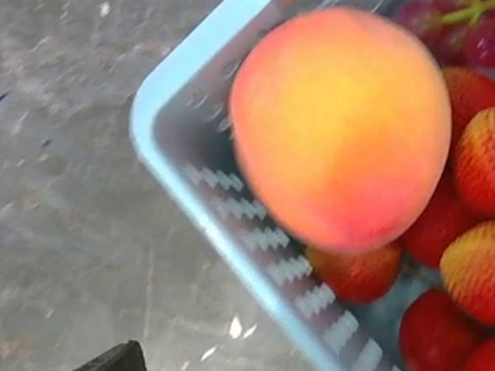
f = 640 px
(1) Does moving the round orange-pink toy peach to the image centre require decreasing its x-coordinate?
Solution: yes
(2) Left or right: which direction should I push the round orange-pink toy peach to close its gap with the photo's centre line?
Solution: left
